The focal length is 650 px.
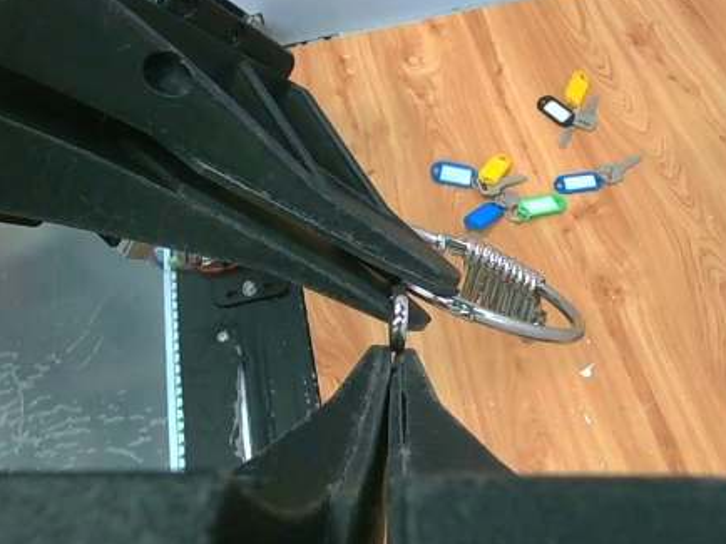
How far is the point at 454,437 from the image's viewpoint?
9.1 cm

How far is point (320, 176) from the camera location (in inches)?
6.23

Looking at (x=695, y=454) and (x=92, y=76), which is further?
(x=695, y=454)

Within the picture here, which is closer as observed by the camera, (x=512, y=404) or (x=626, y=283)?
(x=512, y=404)

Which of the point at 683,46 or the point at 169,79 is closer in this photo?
the point at 169,79

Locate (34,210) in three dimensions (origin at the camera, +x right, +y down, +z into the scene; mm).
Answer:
(-65, -12, 135)

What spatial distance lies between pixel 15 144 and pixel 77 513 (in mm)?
112

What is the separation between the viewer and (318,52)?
789 millimetres

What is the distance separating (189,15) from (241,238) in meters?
0.06

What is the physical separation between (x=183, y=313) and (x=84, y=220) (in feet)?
1.63

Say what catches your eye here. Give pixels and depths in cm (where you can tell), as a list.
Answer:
- keys (492, 166): 65.4 cm
- keyring (501, 285)

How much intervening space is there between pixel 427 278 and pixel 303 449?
2.98 inches

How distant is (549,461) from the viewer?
19.97 inches

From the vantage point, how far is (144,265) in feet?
2.16

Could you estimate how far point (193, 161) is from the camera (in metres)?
0.14

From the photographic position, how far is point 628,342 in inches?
21.56

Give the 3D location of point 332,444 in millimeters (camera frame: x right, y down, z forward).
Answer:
(-4, 24, 90)

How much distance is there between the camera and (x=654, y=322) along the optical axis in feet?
1.81
